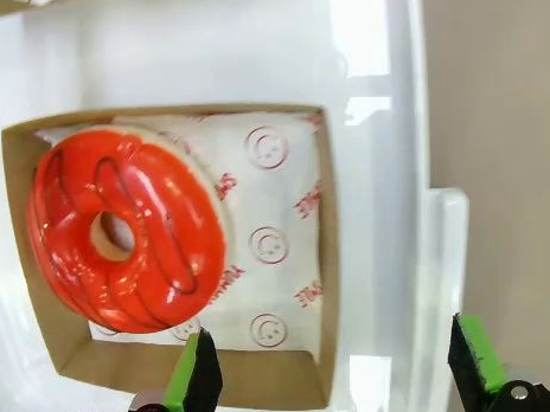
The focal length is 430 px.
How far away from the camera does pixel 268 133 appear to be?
179mm

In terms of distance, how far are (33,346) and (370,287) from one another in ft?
0.602

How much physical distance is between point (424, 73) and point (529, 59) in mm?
59

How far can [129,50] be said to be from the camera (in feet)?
0.557

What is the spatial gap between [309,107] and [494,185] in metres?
0.097

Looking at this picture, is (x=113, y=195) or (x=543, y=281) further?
(x=543, y=281)

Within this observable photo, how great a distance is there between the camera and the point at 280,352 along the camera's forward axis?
8.10 inches

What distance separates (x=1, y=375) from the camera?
0.684 feet

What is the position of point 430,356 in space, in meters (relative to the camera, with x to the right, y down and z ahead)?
(0.080, 0.078, 0.202)

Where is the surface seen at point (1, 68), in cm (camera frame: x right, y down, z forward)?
(-12.9, -6.5, 16.8)

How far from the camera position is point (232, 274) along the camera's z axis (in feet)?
0.633

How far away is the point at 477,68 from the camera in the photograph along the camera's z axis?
0.577ft

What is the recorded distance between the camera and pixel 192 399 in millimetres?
115

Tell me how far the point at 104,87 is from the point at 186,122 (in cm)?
4.1

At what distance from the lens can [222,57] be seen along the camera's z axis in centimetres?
17.2

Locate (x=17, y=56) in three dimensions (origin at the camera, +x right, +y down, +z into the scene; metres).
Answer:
(-0.120, -0.070, 0.167)

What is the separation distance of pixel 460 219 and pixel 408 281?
1.52 inches

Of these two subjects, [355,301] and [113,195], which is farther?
[355,301]

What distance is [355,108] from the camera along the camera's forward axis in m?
0.176

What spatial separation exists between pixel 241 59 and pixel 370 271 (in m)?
0.110
